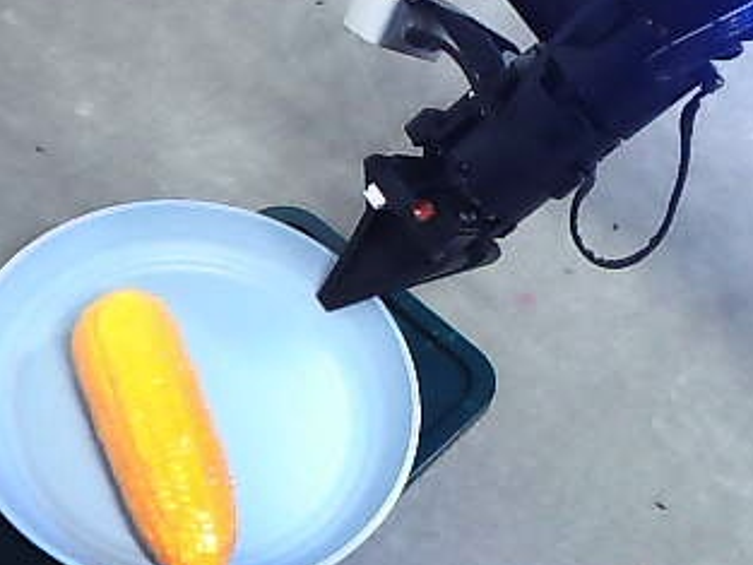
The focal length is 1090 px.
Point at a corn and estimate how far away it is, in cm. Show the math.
Position in the image: (155, 424)
Endpoints: (108, 460), (212, 422)
Span in pixels = sqrt((212 - 108)^2 + (460 - 422)^2) = 111 px
True span: about 4.7 cm
Distance = focal length * true span / span in pixels = 1090 * 4.7 / 111 = 46.2 cm
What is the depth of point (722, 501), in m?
0.557
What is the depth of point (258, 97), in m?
0.671
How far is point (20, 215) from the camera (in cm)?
57.7
